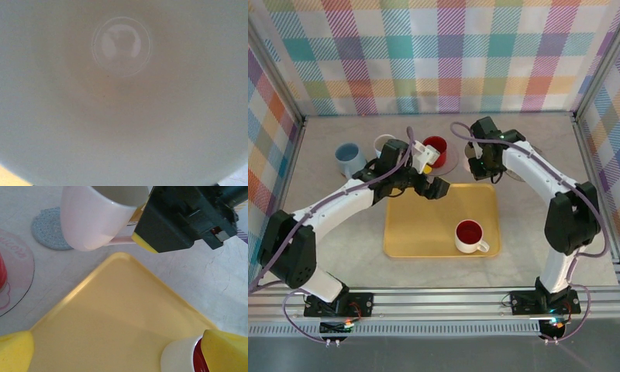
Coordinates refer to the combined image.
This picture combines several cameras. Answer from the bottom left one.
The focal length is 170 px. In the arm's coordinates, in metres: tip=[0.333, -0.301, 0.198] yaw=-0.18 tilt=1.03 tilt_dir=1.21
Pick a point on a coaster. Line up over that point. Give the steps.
Coaster: at (18, 265)
Where the gripper would land: (82, 363)
Error right in the image ≈ -0.118 m
Error up in the image ≈ 0.141 m
Image right, in the arm's axes = (cos(yaw), sin(yaw)) = (cos(-0.18), sin(-0.18)) = (0.984, -0.179)
Image up, in the arm's axes = (-sin(yaw), cos(yaw)) = (0.179, 0.984)
Move = error right × image right + error up × image up = -0.118 × (0.984, -0.179) + 0.141 × (0.179, 0.984) = (-0.091, 0.160) m
Target = tip + move = (0.333, -0.301) + (-0.091, 0.160) = (0.242, -0.141) m
Length of the move = √((-0.091)² + 0.160²) = 0.184 m
Already lined up (within 0.02 m)? 0.184 ≥ 0.02, so no
